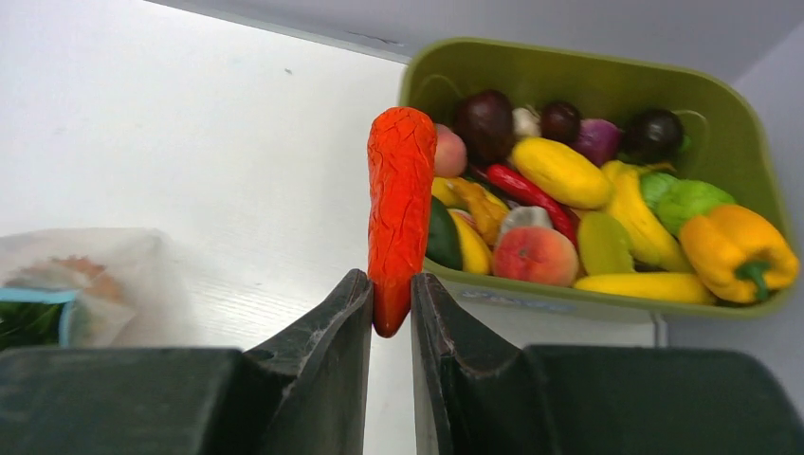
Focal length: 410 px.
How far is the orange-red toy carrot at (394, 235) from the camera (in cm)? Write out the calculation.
Actual span ≈ 9.3 cm
Opposite edges: (387, 337), (404, 107)
Span in the image = √((404 - 387)² + (337 - 107)²) = 231 px
Distance = focal length · actual span / span in the image = 410 · 9.3 / 231 = 16.5 cm
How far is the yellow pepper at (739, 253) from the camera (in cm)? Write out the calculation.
Actual span ≈ 8.7 cm
Opposite edges: (712, 210), (767, 297)
Span in the image = √((767 - 712)² + (297 - 210)²) = 103 px
Distance = focal length · actual span / span in the image = 410 · 8.7 / 103 = 34.6 cm
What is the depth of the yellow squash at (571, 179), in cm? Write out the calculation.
Actual span ≈ 12.0 cm
Opposite edges: (520, 141), (604, 204)
Span in the image = √((604 - 520)² + (204 - 141)²) = 105 px
Distance = focal length · actual span / span in the image = 410 · 12.0 / 105 = 46.9 cm
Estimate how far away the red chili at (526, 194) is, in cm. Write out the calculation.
Actual span ≈ 12.3 cm
Opposite edges: (489, 166), (574, 230)
Span in the image = √((574 - 489)² + (230 - 166)²) = 106 px
Distance = focal length · actual span / span in the image = 410 · 12.3 / 106 = 47.6 cm
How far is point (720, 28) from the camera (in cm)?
51.3
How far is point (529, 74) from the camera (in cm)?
48.3
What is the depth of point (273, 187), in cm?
55.3
